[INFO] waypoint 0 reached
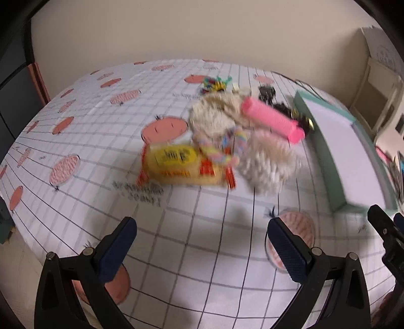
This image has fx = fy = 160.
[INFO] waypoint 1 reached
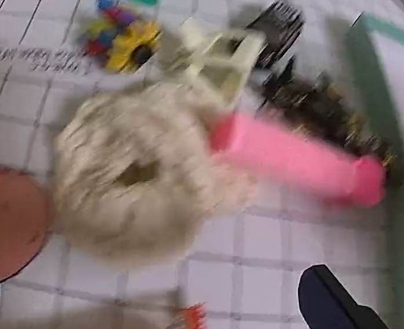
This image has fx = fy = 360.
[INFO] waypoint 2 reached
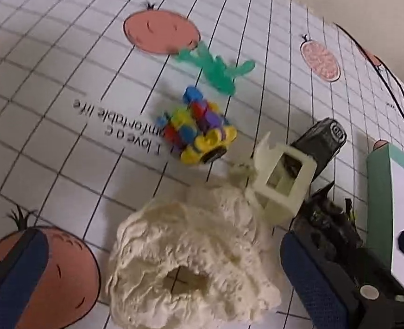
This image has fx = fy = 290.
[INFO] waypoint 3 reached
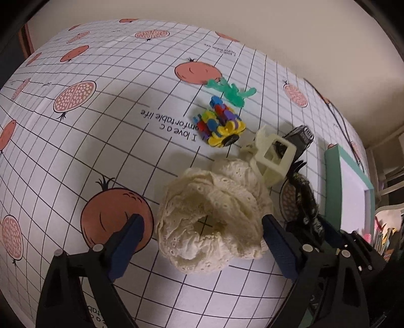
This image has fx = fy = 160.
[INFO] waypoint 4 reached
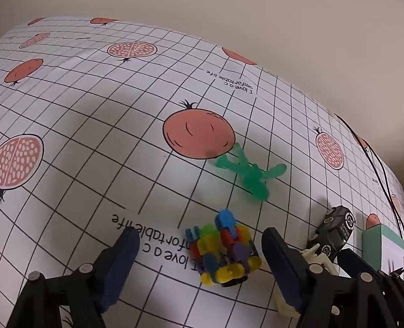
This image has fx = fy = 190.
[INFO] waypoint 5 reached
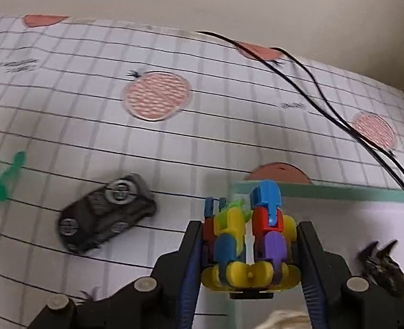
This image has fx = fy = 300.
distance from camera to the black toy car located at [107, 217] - 0.178 metres
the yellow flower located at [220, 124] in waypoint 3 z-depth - 0.129 metres
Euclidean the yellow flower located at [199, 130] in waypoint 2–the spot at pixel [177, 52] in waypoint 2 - 0.098 metres
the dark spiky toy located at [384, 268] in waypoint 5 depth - 0.187 metres
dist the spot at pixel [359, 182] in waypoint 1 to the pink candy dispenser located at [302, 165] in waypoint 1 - 0.044 metres
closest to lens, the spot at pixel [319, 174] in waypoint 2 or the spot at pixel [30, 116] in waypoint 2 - The spot at pixel [30, 116] in waypoint 2
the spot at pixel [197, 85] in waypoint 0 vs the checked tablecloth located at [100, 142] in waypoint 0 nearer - The checked tablecloth located at [100, 142] in waypoint 0
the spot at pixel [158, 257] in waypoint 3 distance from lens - 0.113 metres
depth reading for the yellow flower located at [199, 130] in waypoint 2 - 0.166 metres
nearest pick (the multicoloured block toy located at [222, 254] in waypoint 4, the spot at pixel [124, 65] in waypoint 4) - The multicoloured block toy located at [222, 254] in waypoint 4
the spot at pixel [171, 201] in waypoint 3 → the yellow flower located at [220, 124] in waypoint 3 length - 0.076 metres
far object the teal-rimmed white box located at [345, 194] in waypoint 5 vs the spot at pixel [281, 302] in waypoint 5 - The teal-rimmed white box located at [345, 194] in waypoint 5
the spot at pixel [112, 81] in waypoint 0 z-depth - 0.379 metres
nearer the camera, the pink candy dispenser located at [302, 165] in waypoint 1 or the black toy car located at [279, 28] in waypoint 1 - The pink candy dispenser
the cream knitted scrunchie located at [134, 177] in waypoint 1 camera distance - 0.156 metres
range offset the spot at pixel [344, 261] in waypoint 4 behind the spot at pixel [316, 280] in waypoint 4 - 0.060 metres
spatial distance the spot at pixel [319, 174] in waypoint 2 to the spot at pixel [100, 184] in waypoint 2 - 0.165 metres
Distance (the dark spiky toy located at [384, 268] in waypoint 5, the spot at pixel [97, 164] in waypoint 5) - 0.242 metres
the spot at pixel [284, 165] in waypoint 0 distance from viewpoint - 0.149 metres
